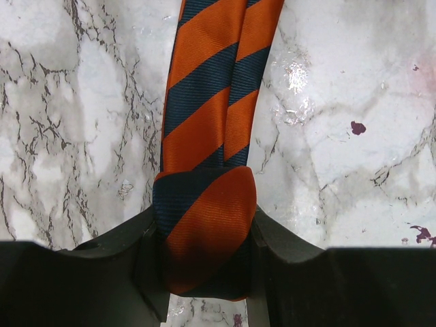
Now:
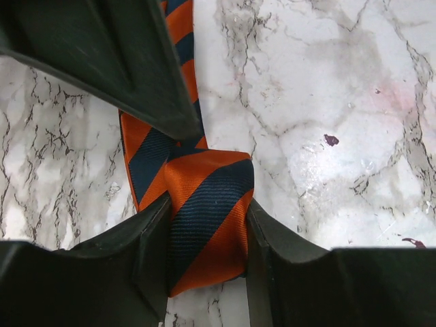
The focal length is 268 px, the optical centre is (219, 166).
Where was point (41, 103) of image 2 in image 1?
[15, 82]
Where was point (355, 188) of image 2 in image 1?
[375, 179]
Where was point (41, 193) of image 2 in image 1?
[44, 194]
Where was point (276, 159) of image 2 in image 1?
[300, 151]
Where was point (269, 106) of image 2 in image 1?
[294, 86]
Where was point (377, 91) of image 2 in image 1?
[415, 68]
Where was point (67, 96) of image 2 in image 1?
[46, 71]
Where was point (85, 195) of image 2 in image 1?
[95, 195]
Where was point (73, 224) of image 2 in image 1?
[89, 225]
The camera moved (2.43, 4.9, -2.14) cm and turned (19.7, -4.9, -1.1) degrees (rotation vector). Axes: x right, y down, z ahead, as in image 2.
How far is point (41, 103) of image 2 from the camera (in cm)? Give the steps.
Same point in image 1: (15, 82)
Lens distortion: small
Corrected for the turn = (15, 82) rotated by (-19.7, 4.9, 1.1) degrees = (58, 175)
Disparity in y = 175 - 103 = 72 px
Pixels from centre = 175 - 166 = 9 px
Depth = (focal length * move down - pixels from centre * move ahead) / disparity = (268 * 4.9 - 9 * (-2.14)) / 72 = (1313.2 - (-19.26)) / 72 = 1332.46 / 72 = 18.5 cm
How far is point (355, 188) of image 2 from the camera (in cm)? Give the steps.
Same point in image 1: (375, 179)
Lens distortion: small
Corrected for the turn = (375, 179) rotated by (-19.7, 4.9, 1.1) degrees = (422, 285)
Disparity in y = 285 - 188 = 97 px
Pixels from centre = 285 - 166 = 119 px
Depth = (focal length * move down - pixels from centre * move ahead) / disparity = (268 * 4.9 - 119 * (-2.14)) / 97 = (1313.2 - (-254.66)) / 97 = 1567.86 / 97 = 16.2 cm
